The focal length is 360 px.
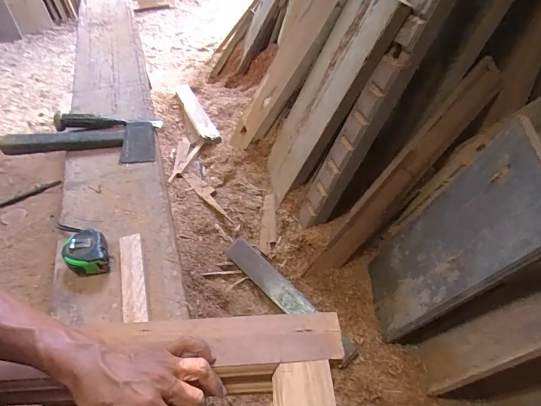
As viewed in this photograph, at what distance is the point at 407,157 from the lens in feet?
3.345

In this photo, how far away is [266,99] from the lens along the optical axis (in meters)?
1.341

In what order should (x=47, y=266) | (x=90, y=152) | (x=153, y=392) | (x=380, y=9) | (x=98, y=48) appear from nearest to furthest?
1. (x=153, y=392)
2. (x=90, y=152)
3. (x=380, y=9)
4. (x=98, y=48)
5. (x=47, y=266)

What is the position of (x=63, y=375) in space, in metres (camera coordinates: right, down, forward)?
(-0.211, 0.177, 0.376)

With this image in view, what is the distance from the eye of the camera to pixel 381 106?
35.76 inches

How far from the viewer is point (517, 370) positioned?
0.864 m

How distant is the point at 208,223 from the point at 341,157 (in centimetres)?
53.4

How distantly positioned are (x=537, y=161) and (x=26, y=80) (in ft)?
8.463

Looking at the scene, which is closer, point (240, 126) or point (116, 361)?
point (116, 361)

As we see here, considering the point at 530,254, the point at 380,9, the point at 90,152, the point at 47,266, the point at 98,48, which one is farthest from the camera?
the point at 47,266

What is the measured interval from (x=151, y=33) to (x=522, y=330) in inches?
98.58

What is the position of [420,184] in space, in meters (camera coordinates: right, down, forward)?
(0.465, -0.056, 1.105)

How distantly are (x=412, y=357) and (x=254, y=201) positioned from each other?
27.75 inches

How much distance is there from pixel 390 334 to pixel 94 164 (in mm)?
848

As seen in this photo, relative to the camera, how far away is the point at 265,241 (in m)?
1.199

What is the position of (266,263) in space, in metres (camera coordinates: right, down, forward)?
(-0.009, 0.194, 1.152)

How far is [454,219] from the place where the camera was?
0.831 m

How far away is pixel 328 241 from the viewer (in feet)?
3.583

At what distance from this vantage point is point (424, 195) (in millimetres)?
1090

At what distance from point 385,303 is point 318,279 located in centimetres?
21.7

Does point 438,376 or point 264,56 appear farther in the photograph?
point 264,56

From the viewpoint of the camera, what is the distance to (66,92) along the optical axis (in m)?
2.088

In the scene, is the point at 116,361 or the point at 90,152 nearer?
the point at 116,361
